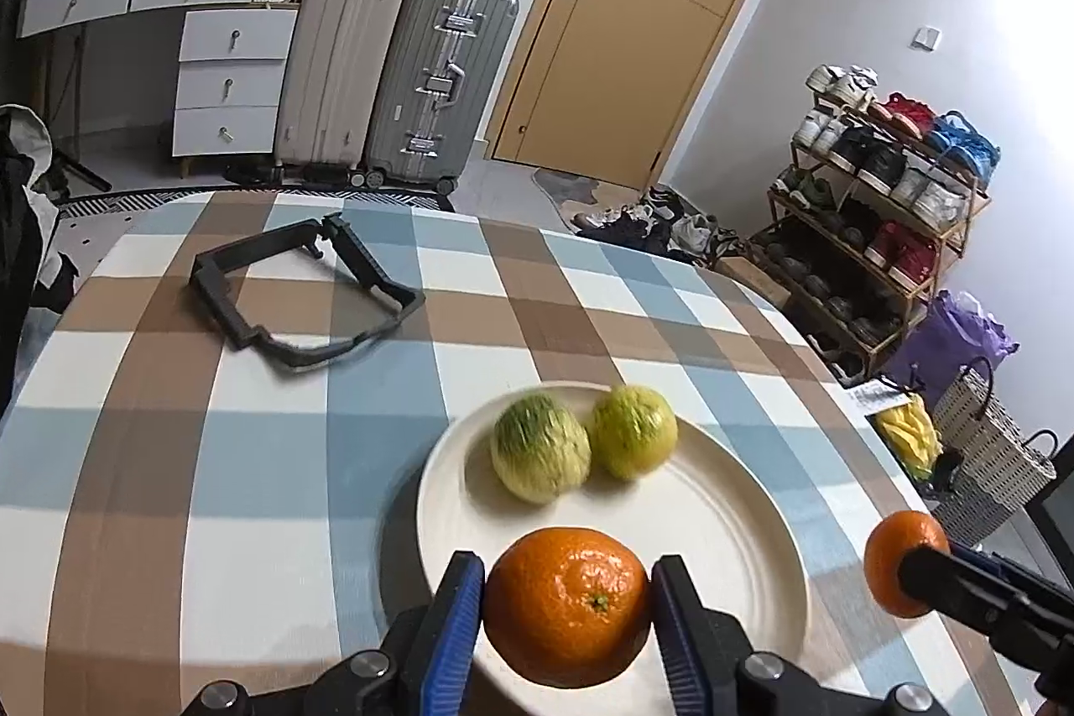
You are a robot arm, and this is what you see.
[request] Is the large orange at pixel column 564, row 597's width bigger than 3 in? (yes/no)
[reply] no
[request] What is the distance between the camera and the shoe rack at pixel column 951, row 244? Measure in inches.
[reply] 47.4 in from the camera.
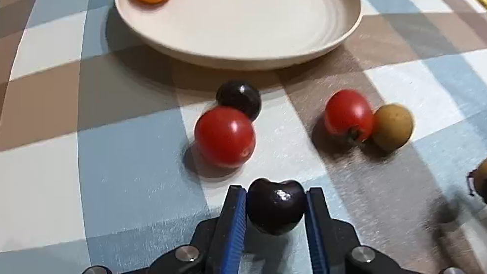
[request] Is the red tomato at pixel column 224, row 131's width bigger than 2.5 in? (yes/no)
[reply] no
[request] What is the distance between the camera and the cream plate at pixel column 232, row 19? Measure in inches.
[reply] 8.8 in from the camera.
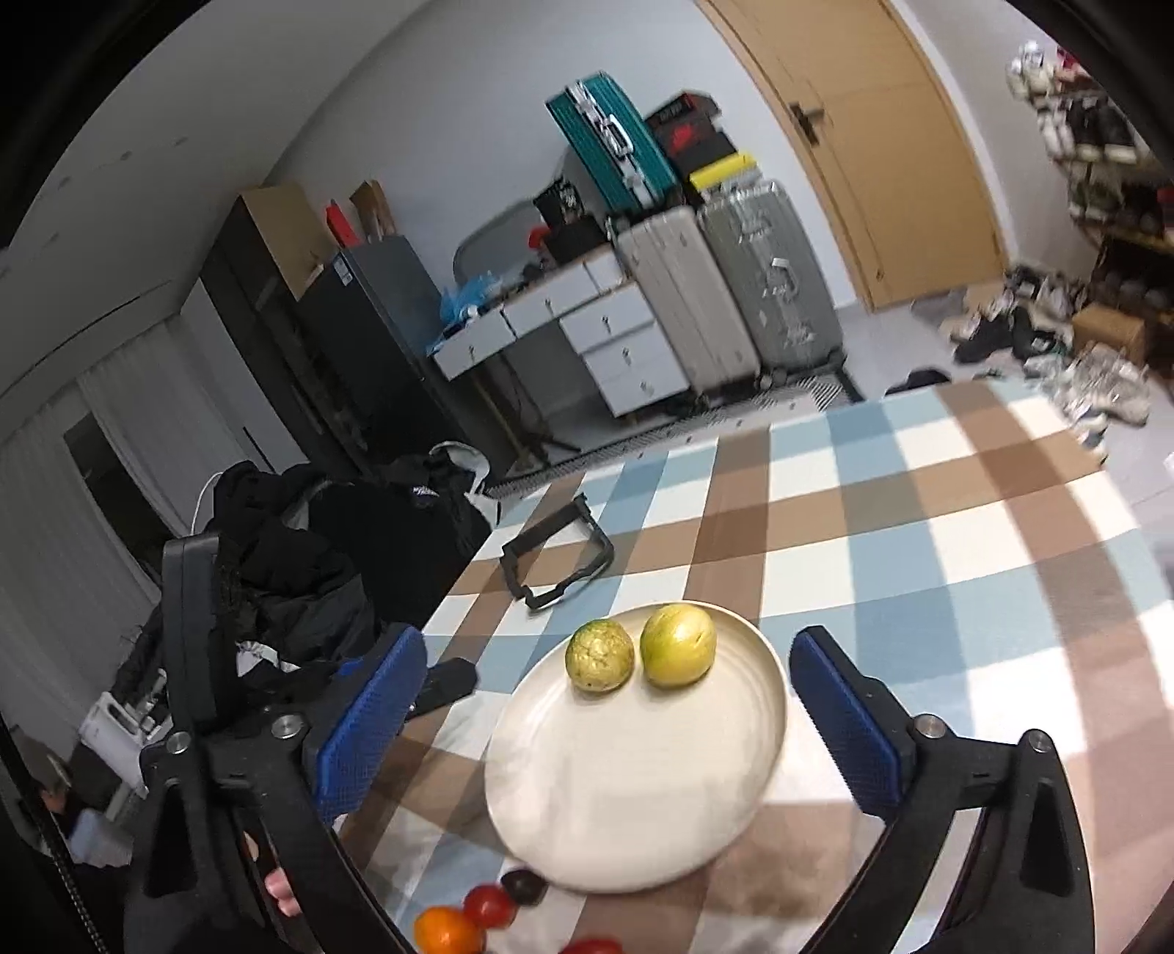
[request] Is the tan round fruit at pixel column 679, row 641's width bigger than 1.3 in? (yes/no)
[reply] yes
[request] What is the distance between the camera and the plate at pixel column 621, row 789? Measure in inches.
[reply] 8.9 in from the camera.
